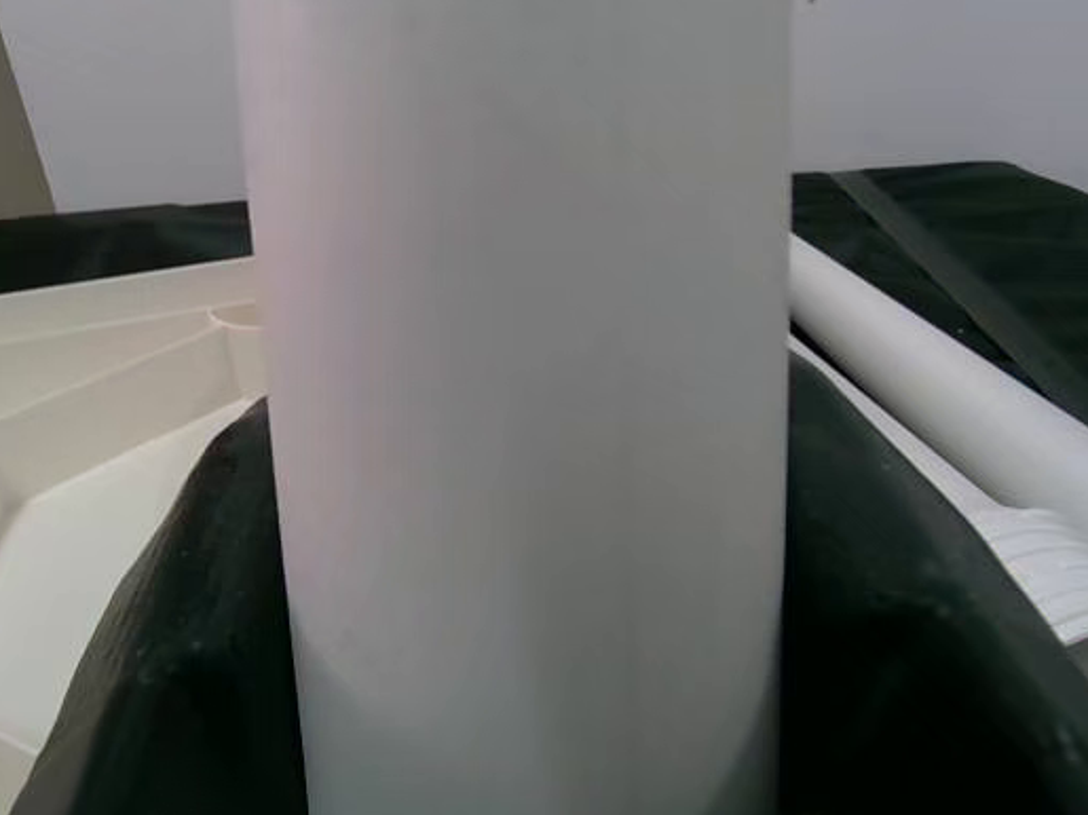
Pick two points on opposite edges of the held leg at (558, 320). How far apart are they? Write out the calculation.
True size: about 3.7 cm
Edges: (265, 320), (786, 320)
Size in pixels = 786 - 265 = 521 px
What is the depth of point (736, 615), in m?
0.058
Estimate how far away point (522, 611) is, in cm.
5.5
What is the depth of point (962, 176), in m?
0.493
